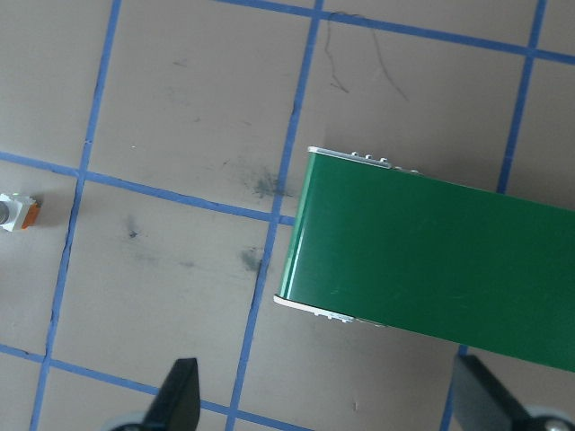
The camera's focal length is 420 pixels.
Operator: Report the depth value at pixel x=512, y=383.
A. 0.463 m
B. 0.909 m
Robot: A
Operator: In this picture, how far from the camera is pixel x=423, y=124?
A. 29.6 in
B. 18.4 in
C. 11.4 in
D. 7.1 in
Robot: B
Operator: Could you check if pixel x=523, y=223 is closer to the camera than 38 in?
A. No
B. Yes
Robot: B
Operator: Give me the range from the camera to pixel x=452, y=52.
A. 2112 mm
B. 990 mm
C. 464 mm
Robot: C
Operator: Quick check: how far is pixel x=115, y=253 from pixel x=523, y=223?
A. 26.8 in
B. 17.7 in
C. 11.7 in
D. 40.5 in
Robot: B
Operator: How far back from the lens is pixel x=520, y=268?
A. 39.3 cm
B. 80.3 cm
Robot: A
